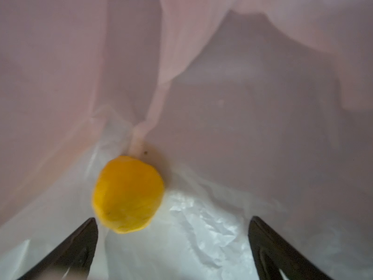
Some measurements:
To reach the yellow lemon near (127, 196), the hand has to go left.
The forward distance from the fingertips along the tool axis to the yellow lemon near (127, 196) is 0.9 in.
